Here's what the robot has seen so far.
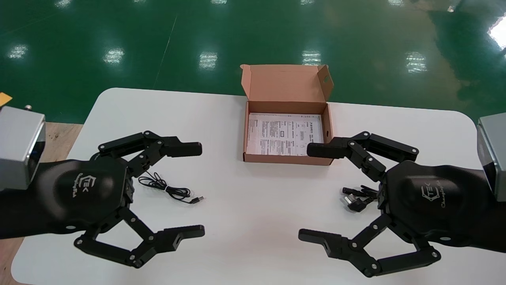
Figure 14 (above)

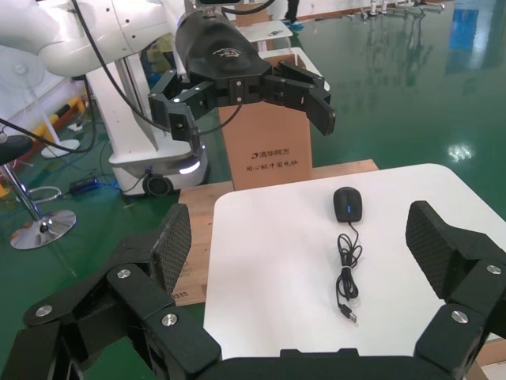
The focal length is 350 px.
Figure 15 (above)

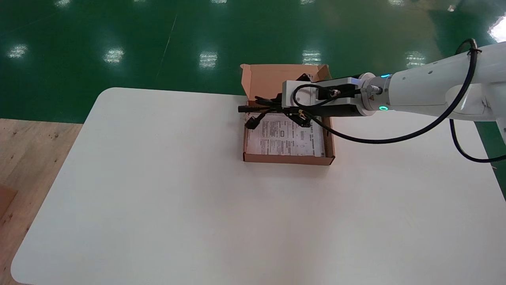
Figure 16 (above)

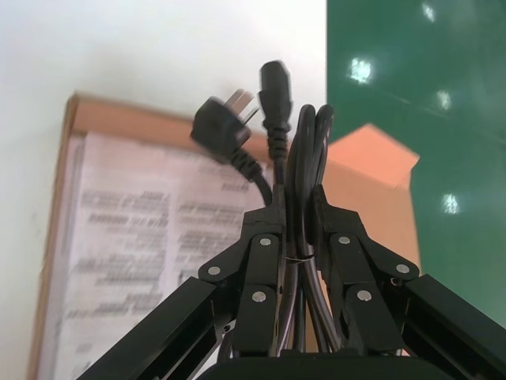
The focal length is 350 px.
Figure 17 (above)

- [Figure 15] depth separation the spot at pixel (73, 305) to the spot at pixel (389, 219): 60 centimeters.
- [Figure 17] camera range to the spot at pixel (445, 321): 8 centimeters.
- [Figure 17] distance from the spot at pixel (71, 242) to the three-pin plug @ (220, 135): 12 centimeters.
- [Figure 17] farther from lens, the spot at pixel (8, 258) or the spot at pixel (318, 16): The spot at pixel (318, 16).
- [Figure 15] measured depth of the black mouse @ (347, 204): 71 centimeters.
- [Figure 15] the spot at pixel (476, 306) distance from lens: 8 centimeters.
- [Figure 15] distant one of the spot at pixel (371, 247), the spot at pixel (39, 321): The spot at pixel (371, 247).
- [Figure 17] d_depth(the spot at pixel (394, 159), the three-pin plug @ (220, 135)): 10 centimeters.
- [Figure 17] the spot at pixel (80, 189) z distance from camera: 25 centimeters.
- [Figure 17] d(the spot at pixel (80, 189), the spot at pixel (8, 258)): 6 centimeters.
